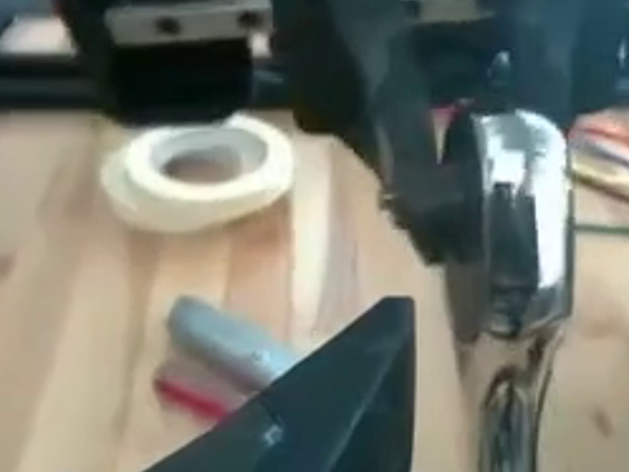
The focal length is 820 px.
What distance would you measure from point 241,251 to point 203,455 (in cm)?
51.7

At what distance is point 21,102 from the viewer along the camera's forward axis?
739 mm

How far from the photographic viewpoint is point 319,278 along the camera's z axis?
0.559 meters

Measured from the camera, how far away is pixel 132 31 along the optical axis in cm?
21.3

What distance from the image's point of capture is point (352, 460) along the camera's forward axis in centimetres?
7.3

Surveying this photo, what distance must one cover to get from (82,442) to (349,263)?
7.82 inches

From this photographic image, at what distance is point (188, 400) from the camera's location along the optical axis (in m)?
0.478

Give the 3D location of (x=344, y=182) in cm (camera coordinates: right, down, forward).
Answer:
(2.6, -4.2, 64.9)

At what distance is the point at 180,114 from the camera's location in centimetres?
23.2

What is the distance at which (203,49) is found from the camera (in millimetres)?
228

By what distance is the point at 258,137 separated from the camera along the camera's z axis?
634 millimetres

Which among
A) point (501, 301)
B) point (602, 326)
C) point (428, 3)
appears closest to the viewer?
point (501, 301)

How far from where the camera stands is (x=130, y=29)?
212mm

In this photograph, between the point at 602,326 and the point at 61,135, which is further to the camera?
the point at 61,135

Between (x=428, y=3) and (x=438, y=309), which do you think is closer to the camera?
(x=428, y=3)

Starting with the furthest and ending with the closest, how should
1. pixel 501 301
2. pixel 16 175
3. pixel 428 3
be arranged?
1. pixel 16 175
2. pixel 428 3
3. pixel 501 301

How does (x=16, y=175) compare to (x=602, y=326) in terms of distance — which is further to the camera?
(x=16, y=175)

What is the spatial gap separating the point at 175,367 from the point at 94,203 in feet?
0.601

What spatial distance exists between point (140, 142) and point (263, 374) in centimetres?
22.9

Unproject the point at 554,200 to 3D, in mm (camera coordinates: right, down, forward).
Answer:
(40, -6, 132)

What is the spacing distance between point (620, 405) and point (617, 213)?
7.77 inches

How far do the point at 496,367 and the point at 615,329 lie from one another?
417 millimetres

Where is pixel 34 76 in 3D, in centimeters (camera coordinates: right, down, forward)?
(-23.1, -13.6, 75.3)
